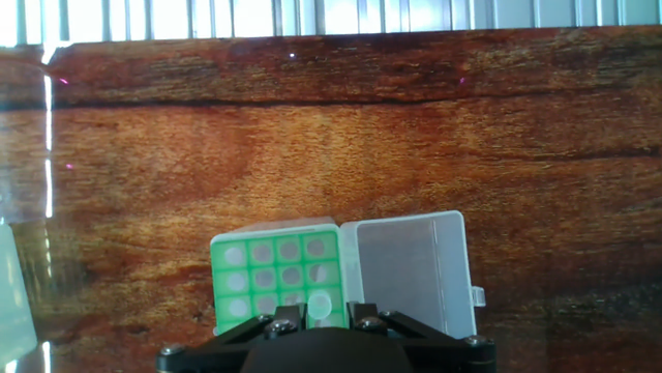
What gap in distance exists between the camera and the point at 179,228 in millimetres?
440

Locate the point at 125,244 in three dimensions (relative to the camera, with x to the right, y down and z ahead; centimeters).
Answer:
(-19.5, 5.8, 44.0)

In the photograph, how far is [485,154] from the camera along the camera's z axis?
1.447 feet

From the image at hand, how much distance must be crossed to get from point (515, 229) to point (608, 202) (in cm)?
9.1

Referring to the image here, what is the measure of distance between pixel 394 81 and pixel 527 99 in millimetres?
126

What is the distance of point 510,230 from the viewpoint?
1.446 feet

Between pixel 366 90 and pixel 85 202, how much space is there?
0.284 meters

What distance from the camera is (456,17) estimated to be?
1.456 ft

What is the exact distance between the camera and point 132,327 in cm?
44.0

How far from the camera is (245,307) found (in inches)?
12.05

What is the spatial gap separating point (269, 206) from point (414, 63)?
0.630 ft

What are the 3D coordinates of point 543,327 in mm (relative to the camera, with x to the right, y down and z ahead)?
(196, 136, 440)

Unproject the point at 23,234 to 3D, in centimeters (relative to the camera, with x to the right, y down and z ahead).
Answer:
(-29.1, 4.9, 43.9)

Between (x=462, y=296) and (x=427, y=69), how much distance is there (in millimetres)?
211

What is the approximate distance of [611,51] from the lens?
0.442 m

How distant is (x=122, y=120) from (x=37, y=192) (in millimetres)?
103

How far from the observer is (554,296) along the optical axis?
44.0 centimetres

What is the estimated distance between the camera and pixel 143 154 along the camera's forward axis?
17.31 inches
